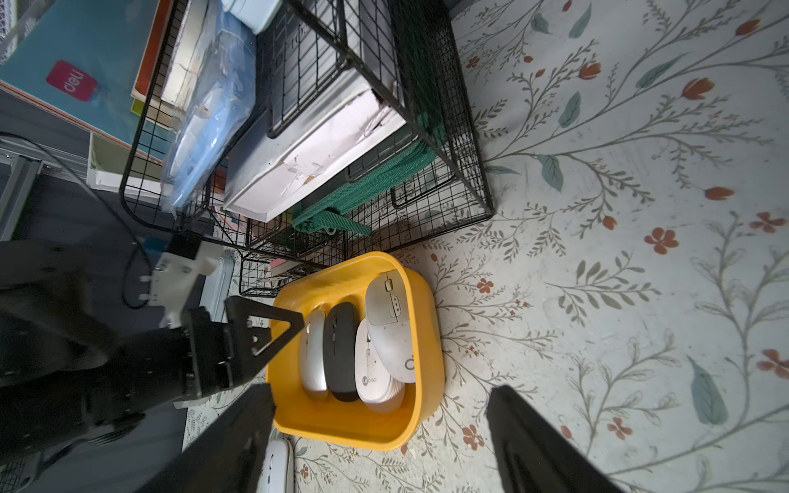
For the fingers to line up with the white mouse at (310,346), the hand should shift 104 mm to the left.
Along the gripper's pointing direction, the black mouse at (341,325) lies ahead of the fingertips by 216 mm.
The side-to-side move that centers the gripper on the black mouse at (341,325) is 58 mm to the left.
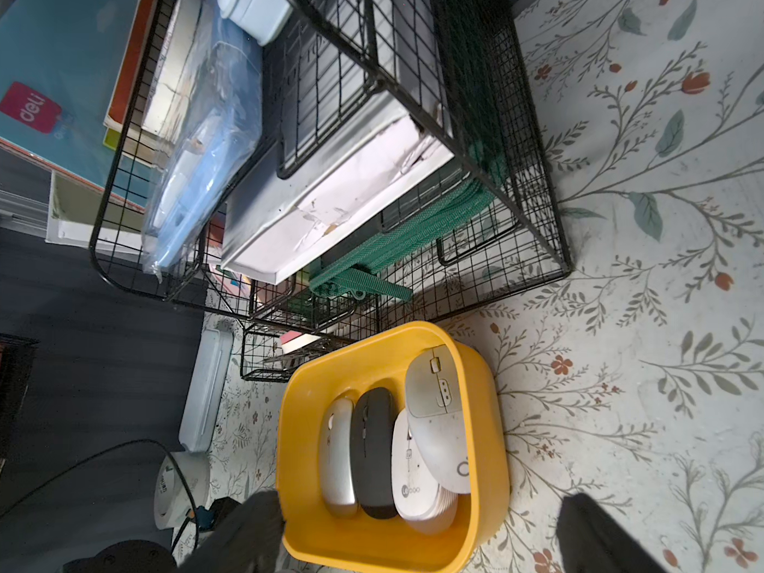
For the fingers to line up with the black mouse at (374,414), the hand should shift 52 mm to the left.
Along the gripper's pointing direction, the black mouse at (374,414) lies ahead of the fingertips by 222 mm.
The side-to-side move that centers the gripper on the white mouse at (433,384) is 5 mm to the right.
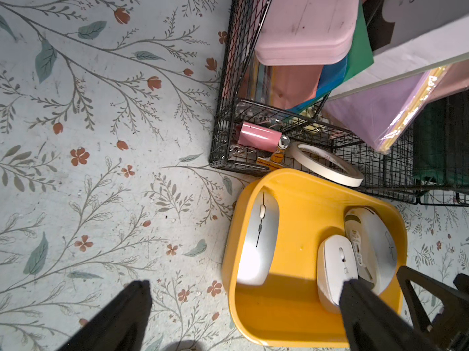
For the fingers to line up with the mustard-yellow storage box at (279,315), the hand should shift 43 mm to the right.
Along the gripper's pointing direction, the white mouse at (259,247) lies ahead of the fingertips by 124 mm.
The side-to-side move that centers the gripper on the white mouse at (259,247) is 19 mm to the right.
